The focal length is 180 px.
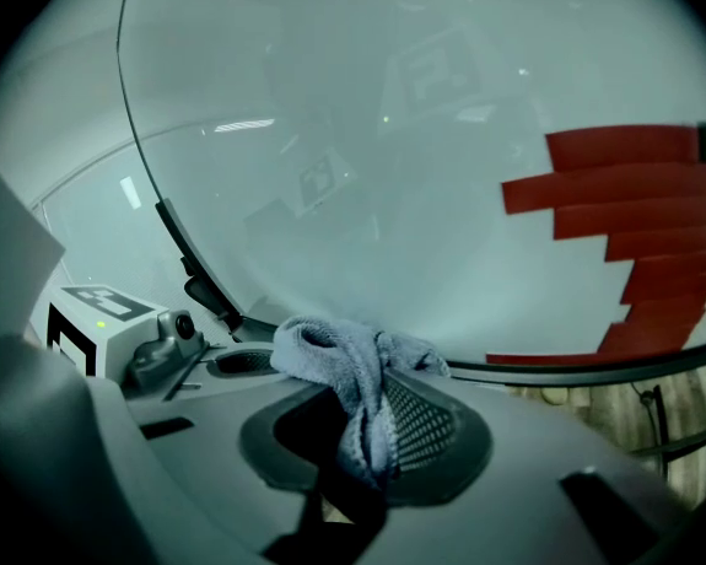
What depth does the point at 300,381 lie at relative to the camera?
0.288ft

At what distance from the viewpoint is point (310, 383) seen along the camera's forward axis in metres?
0.09

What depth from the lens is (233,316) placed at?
348 mm

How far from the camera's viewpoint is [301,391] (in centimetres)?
7.9

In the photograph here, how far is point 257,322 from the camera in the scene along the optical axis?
0.30 m

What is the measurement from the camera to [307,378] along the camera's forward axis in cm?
8.7

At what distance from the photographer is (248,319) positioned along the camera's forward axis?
32.2 cm

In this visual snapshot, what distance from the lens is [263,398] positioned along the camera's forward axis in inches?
2.69

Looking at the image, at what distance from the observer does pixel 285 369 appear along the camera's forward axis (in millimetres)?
92

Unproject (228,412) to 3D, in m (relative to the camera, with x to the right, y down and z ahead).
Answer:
(-0.045, 0.046, 0.053)

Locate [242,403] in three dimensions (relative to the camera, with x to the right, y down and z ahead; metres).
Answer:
(-0.044, 0.047, 0.061)
